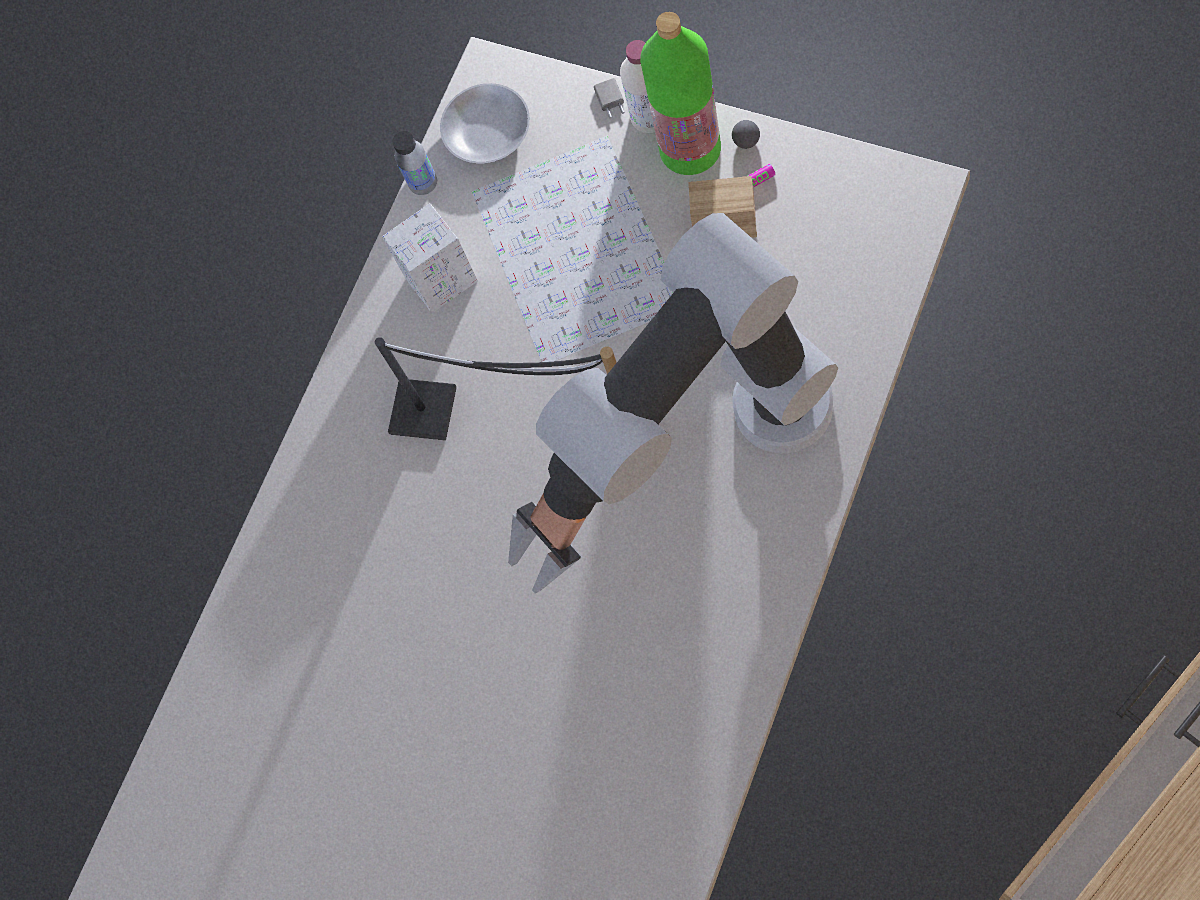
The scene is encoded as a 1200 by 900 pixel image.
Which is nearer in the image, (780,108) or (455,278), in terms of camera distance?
(455,278)

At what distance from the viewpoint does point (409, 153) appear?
2.393 metres

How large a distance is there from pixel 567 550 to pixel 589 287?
54.9 cm

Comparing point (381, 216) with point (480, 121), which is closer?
point (480, 121)

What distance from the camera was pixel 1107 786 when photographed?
2.376 m

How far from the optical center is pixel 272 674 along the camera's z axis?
7.447 feet

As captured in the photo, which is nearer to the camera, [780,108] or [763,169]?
[763,169]

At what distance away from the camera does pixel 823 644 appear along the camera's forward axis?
9.495 ft

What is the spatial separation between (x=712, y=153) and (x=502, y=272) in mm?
336

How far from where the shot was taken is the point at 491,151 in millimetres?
2492

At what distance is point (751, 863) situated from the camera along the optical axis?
2.787 meters

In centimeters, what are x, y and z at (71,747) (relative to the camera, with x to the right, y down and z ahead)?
(-92.0, 51.8, 301.5)

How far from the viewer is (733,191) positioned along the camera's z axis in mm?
2333

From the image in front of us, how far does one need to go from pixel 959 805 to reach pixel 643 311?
1.000 meters

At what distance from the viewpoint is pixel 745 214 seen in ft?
7.639

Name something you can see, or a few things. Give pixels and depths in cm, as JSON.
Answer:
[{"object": "bottle", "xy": [414, 164], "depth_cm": 241.1}, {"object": "box", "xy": [430, 258], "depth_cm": 230.2}]

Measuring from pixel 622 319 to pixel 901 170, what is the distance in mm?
439

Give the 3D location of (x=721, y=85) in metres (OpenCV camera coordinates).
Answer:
(0.231, -0.692, 3.291)
